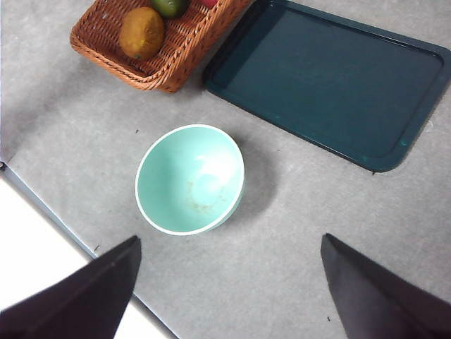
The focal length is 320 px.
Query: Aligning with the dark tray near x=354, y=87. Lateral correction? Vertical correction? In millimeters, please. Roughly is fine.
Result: Right: 143 mm, up: 26 mm
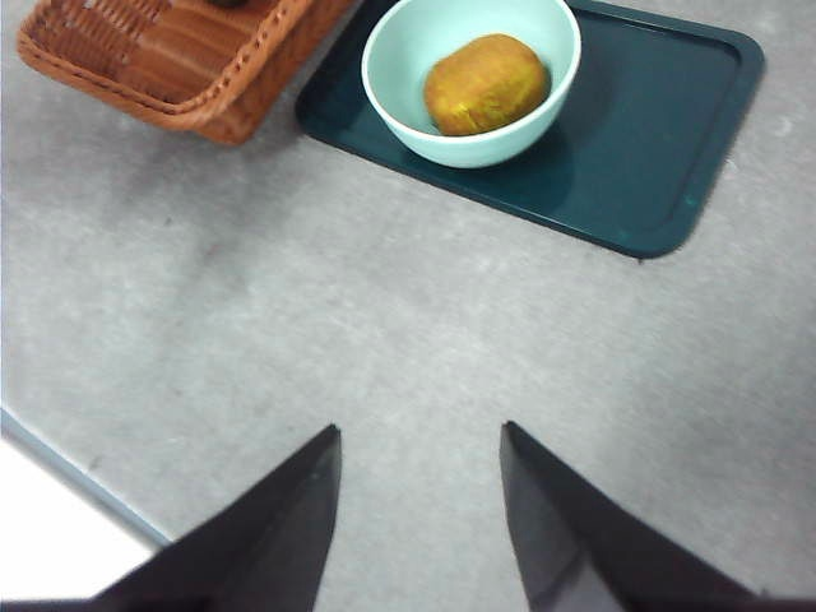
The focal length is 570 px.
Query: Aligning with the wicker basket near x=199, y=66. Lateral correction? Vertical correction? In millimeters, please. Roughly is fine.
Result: Left: 164 mm, up: 81 mm
